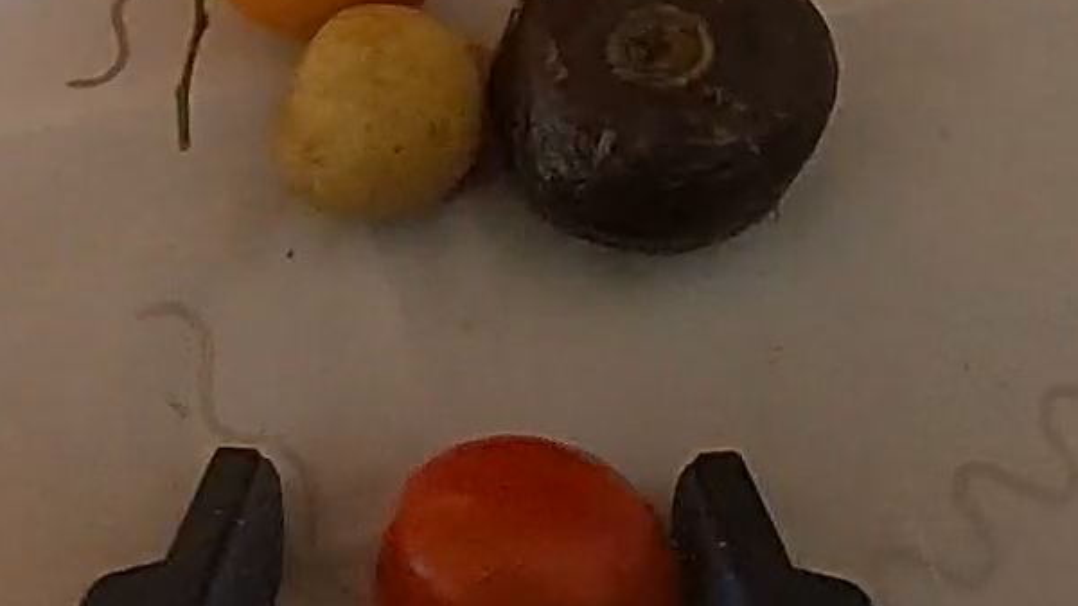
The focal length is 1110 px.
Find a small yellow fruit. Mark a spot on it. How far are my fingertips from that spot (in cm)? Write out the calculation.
Where the fingertips would meet: at (472, 480), depth ≈ 13.1 cm
Small yellow fruit: at (379, 110), depth ≈ 12.9 cm
Forward = object depth - fingertip depth = 12.9 - 13.1 = -0.2 cm
Right of the fingertips ≈ -1.1 cm
Down from the fingertips ≈ -4.4 cm
Straight-line distance = √(forward² + right² + down²) = √((-0.2)² + (-1.1)² + (-4.4)²) = 4.5 cm
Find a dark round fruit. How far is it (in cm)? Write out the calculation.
Position in the image: (663, 89)
Opposite edges: (501, 34), (815, 154)
Size in pixels = √((815 - 501)² + (154 - 34)²) = 336 px
Actual size ≈ 4.1 cm
Depth = focal length · actual size / size in pixels = 1110 · 4.1 / 336 = 13.5 cm
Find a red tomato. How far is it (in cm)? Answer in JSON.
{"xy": [529, 574], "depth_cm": 9.8}
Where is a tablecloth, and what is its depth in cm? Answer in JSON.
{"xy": [1023, 196], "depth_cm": 14.5}
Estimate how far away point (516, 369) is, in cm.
13.3
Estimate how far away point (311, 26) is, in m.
0.144
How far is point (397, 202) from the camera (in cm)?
13.6
